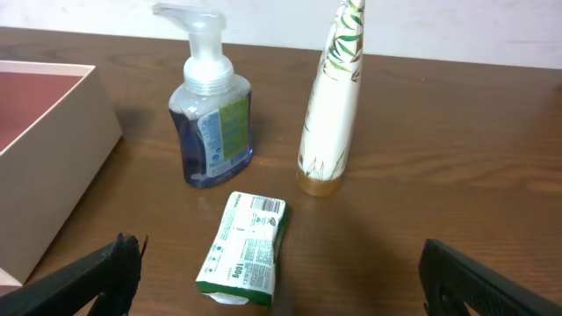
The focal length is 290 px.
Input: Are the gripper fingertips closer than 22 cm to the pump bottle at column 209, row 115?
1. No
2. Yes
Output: 2
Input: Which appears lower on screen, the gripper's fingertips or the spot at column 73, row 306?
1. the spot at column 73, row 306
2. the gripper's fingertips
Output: 1
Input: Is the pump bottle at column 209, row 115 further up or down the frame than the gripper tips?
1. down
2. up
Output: 2
